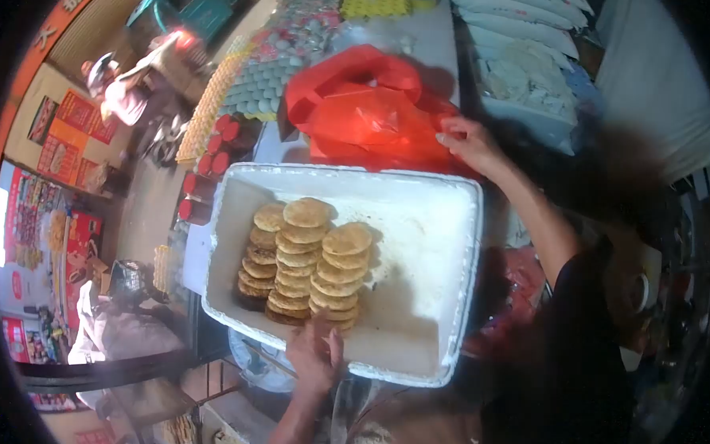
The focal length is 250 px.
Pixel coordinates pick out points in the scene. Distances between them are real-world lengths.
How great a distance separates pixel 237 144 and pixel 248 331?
528 mm

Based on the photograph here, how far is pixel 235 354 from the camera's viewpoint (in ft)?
2.68

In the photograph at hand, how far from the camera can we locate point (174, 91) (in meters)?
1.51

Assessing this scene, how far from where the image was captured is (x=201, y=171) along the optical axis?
644 millimetres

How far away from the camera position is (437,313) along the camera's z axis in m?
0.47

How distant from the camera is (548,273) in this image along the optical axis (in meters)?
0.26

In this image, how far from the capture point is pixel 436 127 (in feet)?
1.53

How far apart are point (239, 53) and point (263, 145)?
1169mm

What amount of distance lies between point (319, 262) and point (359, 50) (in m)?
0.55

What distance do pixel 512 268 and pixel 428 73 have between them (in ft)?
1.95

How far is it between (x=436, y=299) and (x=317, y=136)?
433 mm

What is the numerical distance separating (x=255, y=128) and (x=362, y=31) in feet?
1.63

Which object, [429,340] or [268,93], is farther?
[268,93]

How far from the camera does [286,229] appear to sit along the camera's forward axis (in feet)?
1.70

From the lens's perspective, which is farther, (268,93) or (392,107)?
(268,93)

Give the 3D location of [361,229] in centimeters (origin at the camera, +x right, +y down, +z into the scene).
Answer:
(1.3, 1.6, 52.7)

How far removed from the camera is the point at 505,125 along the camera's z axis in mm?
785

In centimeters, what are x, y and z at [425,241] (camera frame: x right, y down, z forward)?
(15.2, 4.2, 51.6)

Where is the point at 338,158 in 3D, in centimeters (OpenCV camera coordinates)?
(-3.5, -12.9, 48.8)

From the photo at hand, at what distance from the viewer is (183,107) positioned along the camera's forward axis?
1698 millimetres
